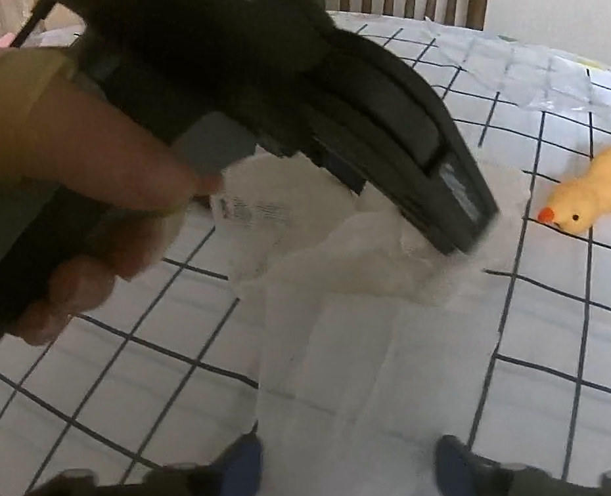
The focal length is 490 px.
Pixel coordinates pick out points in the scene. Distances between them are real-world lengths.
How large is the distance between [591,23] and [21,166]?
1.207 metres

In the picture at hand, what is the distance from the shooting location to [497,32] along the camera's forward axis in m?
1.043

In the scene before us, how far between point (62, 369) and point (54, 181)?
133 millimetres

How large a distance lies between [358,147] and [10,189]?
0.275 ft

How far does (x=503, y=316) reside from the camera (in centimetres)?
20.0

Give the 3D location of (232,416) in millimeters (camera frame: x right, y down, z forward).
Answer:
(-29, 64, 178)

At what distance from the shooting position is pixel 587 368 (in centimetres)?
17.6

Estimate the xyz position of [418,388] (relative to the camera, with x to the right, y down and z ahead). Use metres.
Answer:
(0.043, 0.053, 0.178)

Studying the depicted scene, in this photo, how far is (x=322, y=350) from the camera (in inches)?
7.71

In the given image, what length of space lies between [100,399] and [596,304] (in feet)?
0.750

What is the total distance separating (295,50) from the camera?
10.0 cm

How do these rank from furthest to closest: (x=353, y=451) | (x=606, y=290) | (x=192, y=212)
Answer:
1. (x=192, y=212)
2. (x=606, y=290)
3. (x=353, y=451)

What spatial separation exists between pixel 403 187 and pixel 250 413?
0.106 meters

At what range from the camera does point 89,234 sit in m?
0.118

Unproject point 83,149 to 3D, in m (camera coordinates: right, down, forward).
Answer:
(-0.048, -0.023, 0.098)

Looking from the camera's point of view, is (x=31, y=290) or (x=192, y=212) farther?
(x=192, y=212)

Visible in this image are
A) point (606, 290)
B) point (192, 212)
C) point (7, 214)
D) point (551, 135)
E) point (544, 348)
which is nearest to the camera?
point (7, 214)

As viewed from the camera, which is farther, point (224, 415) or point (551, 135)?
point (551, 135)

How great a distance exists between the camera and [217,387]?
18.8 centimetres

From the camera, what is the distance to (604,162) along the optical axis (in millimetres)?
245

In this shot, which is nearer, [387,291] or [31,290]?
[31,290]

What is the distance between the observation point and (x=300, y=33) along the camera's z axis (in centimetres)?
9.9

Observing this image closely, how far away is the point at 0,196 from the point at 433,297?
6.70 inches
